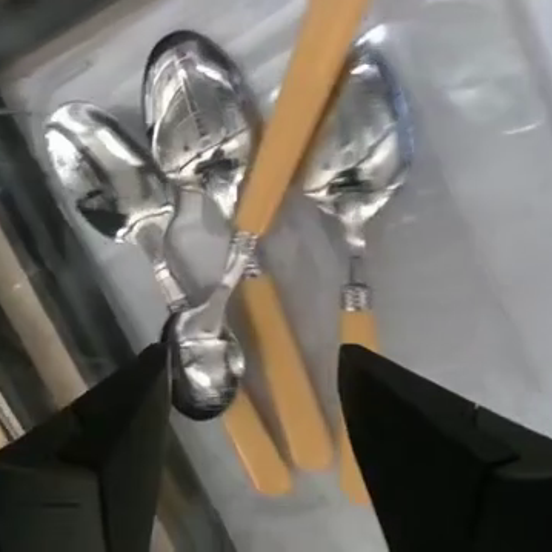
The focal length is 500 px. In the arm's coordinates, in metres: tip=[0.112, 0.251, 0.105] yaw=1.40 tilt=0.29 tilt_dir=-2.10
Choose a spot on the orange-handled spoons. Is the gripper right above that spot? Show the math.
Orange-handled spoons: at (289, 168)
Going straight down, the gripper lands at: (299, 272)
Gap right in the image: about -0.001 m
Gap up in the image: about 0.040 m
Image right, in the arm's axes = (cos(yaw), sin(yaw)) = (cos(1.40), sin(1.40)) = (0.170, 0.985)
Image up, in the arm's axes = (-sin(yaw), cos(yaw)) = (-0.985, 0.170)
Move = gap right * image right + gap up * image up = -0.001 * (0.170, 0.985) + 0.040 * (-0.985, 0.170) = (-0.040, 0.006) m
Target = tip + move = (0.112, 0.251) + (-0.040, 0.006) = (0.072, 0.257) m
Length of the move = sqrt((-0.040)^2 + 0.006^2) = 0.040 m
Lined up (within 0.02 m)? 0.040 >= 0.02, so no
